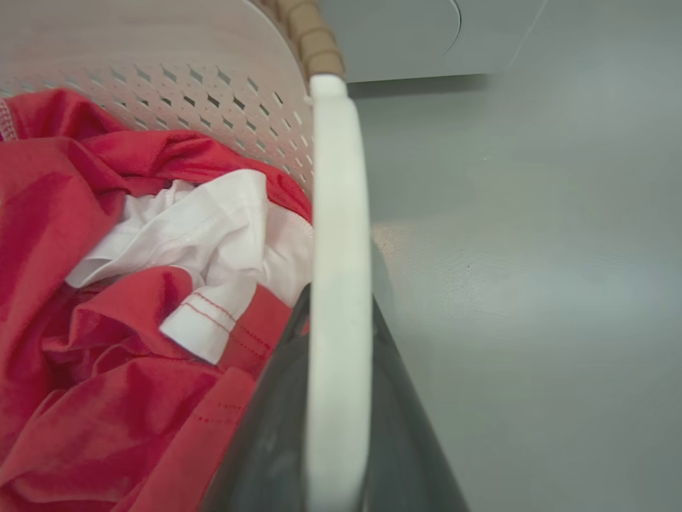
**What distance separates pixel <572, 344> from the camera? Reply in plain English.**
The distance from the camera to pixel <572, 344> comes out to 276 mm.

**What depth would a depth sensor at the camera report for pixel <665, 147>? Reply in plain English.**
The estimated depth of pixel <665, 147> from the camera is 278 mm.

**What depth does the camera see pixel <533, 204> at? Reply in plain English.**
Relative to the camera, pixel <533, 204> sits at a depth of 299 mm.

